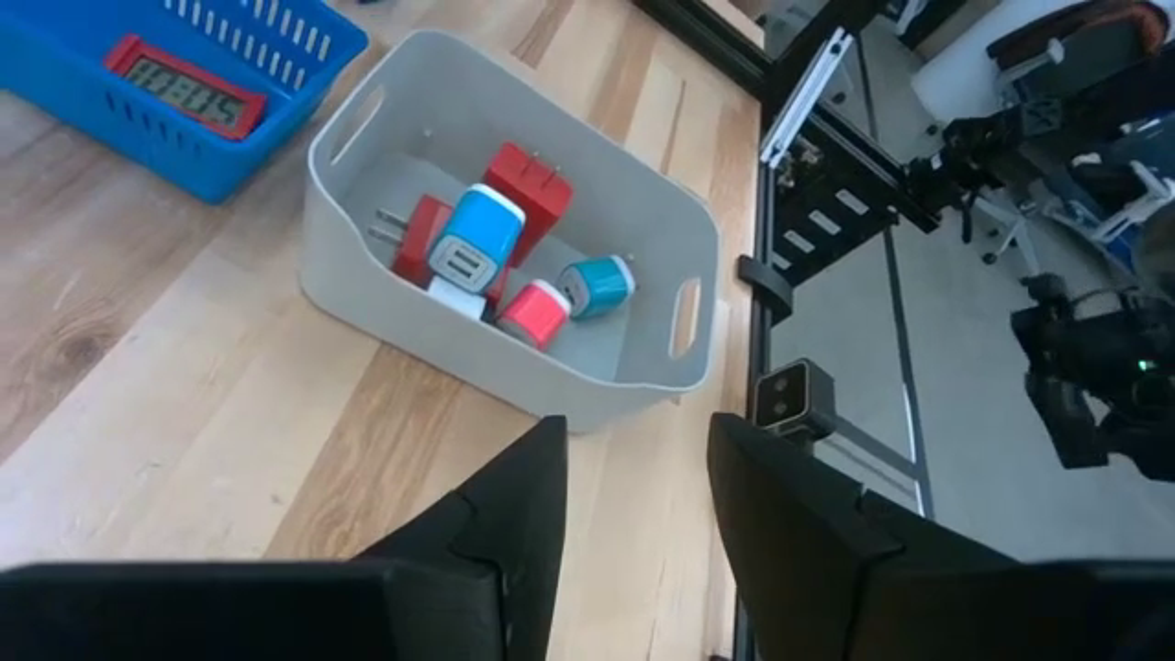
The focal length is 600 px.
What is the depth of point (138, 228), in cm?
25.7
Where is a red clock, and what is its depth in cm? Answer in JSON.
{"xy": [206, 98], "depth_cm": 28.8}
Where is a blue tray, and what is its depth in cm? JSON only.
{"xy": [276, 44], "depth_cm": 31.3}
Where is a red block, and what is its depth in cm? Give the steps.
Position in the image: (520, 175)
Opposite edges: (485, 177), (548, 230)
Span in pixels = √((548 - 485)² + (230 - 177)²) = 82 px
Physical span ≈ 4.3 cm
Depth = focal length · physical span / span in pixels = 600 · 4.3 / 82 = 31.5 cm
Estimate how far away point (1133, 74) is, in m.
0.547
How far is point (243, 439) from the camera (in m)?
0.241
